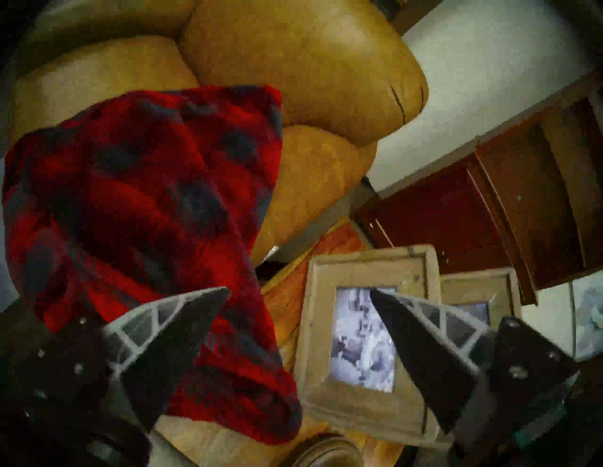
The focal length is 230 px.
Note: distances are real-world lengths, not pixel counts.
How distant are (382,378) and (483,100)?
150.4 cm

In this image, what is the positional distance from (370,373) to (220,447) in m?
0.277

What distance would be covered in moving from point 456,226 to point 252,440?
124.5cm

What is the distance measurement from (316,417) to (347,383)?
0.083 meters

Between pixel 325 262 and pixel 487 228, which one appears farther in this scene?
pixel 487 228

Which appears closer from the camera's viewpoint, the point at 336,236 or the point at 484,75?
the point at 336,236

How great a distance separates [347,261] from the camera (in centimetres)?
45.2

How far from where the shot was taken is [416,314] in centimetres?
7.9

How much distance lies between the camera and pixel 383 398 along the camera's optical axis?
1.016 ft

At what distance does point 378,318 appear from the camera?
37.8 cm

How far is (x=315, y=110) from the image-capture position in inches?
22.93

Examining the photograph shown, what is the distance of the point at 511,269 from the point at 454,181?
75.6 cm

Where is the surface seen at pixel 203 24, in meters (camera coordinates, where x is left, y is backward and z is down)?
(0.283, -0.576, -0.616)

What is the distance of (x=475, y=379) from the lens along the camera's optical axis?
0.160 ft

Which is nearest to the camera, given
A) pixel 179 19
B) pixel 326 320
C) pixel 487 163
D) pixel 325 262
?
pixel 326 320

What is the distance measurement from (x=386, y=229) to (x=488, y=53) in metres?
1.167

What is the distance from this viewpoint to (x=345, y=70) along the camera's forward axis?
1.685 ft

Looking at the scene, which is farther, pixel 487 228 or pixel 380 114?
pixel 487 228

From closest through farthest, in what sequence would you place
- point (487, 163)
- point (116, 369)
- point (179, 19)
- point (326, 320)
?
point (116, 369) → point (326, 320) → point (179, 19) → point (487, 163)

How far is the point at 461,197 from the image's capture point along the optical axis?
3.397ft

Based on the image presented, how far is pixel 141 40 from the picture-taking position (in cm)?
54.9

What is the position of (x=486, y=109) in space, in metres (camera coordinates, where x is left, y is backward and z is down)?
(-1.054, -1.083, -0.672)

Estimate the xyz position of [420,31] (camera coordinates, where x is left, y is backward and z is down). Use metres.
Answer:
(-0.700, -1.078, -1.131)
